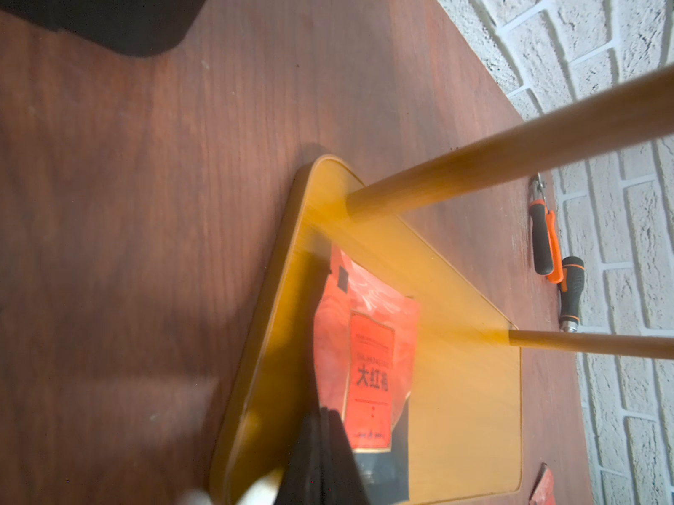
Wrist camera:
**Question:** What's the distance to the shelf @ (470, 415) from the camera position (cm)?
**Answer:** 19.9 cm

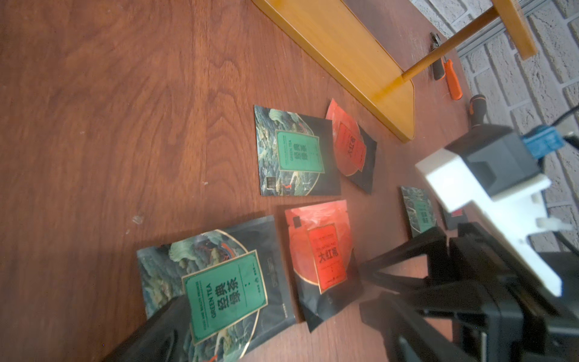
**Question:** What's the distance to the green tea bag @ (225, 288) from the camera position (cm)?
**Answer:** 13.6 cm

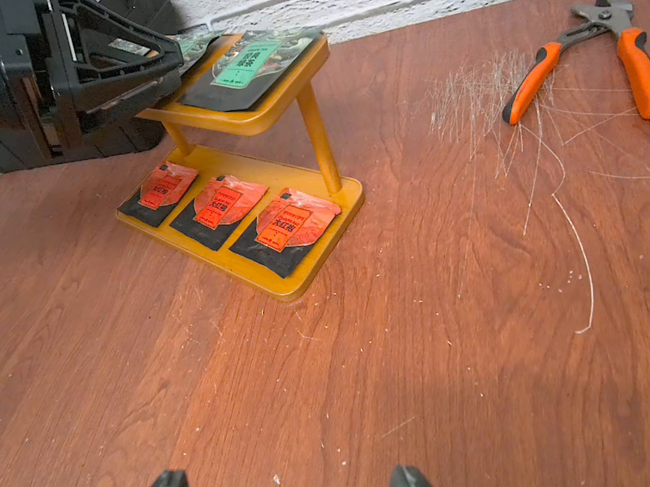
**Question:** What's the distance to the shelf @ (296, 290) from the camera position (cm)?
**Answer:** 32.5 cm

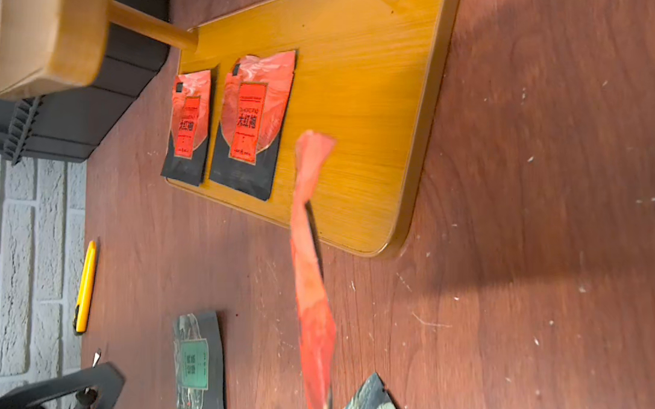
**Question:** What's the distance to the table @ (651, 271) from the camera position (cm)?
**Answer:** 12.3 cm

